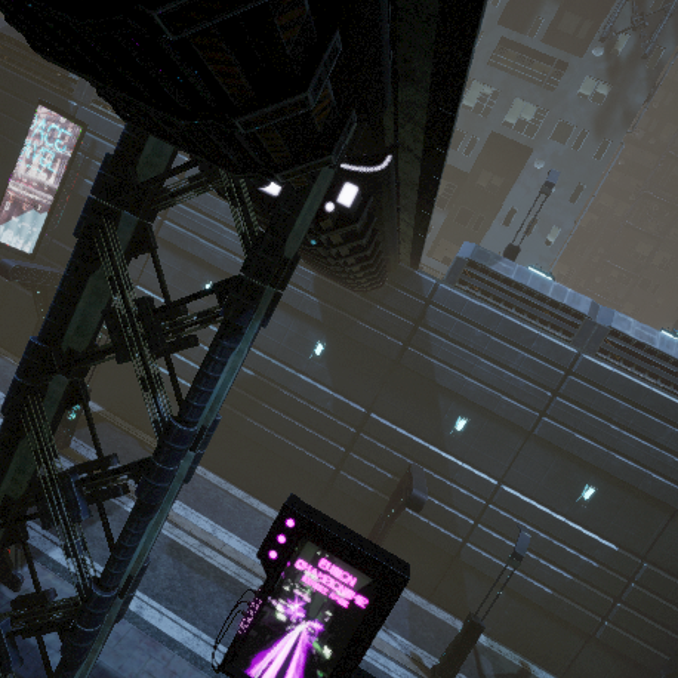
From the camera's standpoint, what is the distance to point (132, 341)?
22.4 ft

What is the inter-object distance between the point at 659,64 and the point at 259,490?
35.0m

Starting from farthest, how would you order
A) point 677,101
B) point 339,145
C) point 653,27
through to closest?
point 677,101, point 653,27, point 339,145

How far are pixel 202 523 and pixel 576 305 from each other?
1667 cm

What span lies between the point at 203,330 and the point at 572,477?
16400 mm

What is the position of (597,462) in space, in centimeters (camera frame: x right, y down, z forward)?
(993, 486, 1873)

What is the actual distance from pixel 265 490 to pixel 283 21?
19.7 meters

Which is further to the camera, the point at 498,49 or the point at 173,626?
the point at 498,49

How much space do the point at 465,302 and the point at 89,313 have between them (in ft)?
48.6

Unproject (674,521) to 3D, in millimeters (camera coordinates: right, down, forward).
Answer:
(12790, 7090, 18589)

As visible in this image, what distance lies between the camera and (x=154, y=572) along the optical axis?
42.9 feet

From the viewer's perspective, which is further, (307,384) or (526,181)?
(526,181)

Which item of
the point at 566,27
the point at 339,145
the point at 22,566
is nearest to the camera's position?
the point at 339,145

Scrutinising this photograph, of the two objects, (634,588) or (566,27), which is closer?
(634,588)

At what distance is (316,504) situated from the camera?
800 inches

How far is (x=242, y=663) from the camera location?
301 inches

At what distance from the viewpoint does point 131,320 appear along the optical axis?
6.82 metres

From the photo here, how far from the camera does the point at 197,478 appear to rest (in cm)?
1960

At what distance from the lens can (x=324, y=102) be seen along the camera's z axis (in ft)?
15.5

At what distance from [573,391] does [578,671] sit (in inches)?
451

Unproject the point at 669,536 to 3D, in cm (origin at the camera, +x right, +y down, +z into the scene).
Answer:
(1266, 768, 1860)

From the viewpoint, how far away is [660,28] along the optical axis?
2966cm

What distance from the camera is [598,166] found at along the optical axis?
3233 cm
